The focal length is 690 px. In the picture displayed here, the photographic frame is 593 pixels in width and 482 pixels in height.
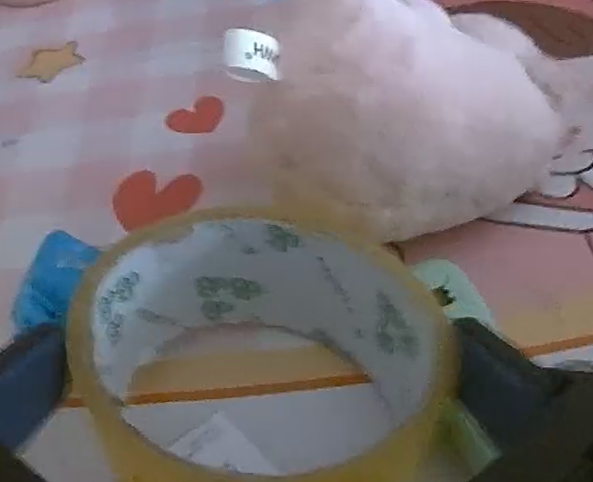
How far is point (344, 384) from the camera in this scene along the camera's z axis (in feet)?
0.628

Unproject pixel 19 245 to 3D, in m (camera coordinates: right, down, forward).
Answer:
(-0.102, 0.003, 0.241)

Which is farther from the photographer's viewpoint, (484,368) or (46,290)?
(46,290)

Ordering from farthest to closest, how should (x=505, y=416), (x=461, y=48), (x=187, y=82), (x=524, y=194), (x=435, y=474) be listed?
(x=187, y=82) > (x=524, y=194) > (x=461, y=48) > (x=435, y=474) > (x=505, y=416)

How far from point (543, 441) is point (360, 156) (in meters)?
0.110

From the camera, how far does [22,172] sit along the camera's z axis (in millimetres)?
268

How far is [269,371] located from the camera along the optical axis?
19.7 centimetres

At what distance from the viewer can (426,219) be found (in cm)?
19.8

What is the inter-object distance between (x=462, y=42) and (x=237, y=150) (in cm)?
10.4

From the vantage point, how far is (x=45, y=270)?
0.179m

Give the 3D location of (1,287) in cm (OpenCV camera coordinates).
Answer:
(-10.4, 1.8, 22.9)

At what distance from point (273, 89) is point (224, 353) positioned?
7.9cm

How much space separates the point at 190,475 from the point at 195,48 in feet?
0.793

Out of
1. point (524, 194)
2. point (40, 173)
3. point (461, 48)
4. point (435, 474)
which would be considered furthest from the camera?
point (40, 173)

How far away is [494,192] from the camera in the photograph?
0.199 m

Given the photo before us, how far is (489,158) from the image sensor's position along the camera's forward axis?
188mm

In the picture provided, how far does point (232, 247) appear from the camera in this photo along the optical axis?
177mm

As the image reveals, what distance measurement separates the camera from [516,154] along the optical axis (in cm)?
19.2

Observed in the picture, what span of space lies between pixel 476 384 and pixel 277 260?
70mm

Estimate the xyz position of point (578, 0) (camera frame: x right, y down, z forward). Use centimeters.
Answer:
(14.1, -11.5, 30.4)

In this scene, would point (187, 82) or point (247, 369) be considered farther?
point (187, 82)

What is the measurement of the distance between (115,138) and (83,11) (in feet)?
0.399

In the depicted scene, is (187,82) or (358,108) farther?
(187,82)
